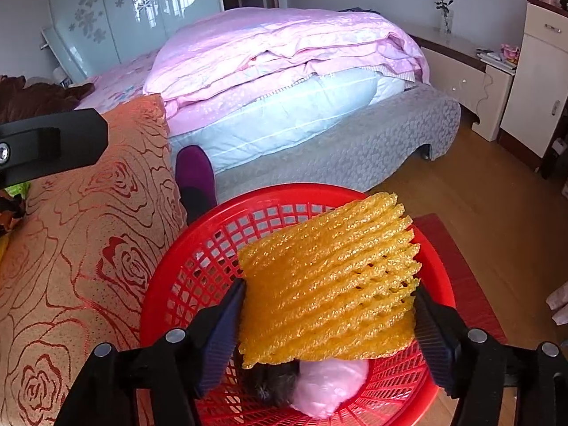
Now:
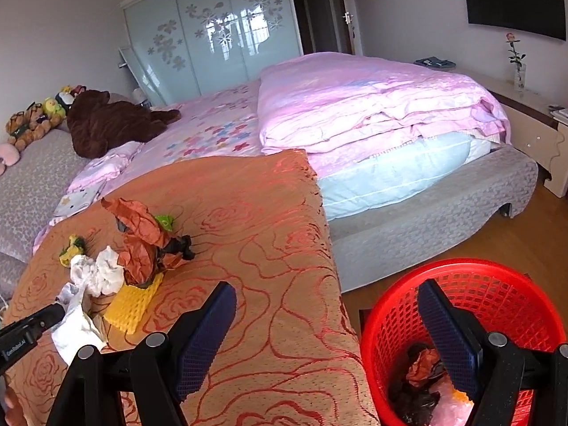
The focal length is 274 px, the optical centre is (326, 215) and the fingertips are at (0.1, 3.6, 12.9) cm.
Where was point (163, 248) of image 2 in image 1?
out of view
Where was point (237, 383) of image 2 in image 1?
[24, 334]
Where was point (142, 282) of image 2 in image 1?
out of view
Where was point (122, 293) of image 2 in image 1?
out of view
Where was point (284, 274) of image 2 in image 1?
[73, 218]
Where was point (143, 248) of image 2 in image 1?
out of view
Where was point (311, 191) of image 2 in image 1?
[143, 131]
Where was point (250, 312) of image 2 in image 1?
[43, 261]
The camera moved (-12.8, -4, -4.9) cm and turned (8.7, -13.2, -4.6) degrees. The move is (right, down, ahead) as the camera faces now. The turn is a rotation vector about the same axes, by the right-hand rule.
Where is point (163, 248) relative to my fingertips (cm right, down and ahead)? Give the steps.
Same point in image 1: out of view, so can't triangulate
Depth by eye ≈ 21.7 cm
Right of the camera ≈ -15.0 cm
Down from the camera ≈ 3.1 cm
From the fingertips = (right, down, depth) − fingertips = (-15.0, 3.1, 21.7) − (0.1, 3.6, 12.9) = (-15.1, -0.5, 8.8) cm
Between the fingers? no
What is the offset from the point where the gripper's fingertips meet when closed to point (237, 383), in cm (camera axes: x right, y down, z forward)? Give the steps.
Same point in image 1: (24, 334)
Lens distortion: too large to triangulate
Depth by eye ≈ 16.0 cm
Right of the camera ≈ -6.4 cm
Down from the camera ≈ 12.0 cm
From the fingertips = (right, down, depth) − fingertips = (-6.4, 12.0, 16.0) − (0.1, 3.6, 12.9) = (-6.5, 8.4, 3.1) cm
Between the fingers? no
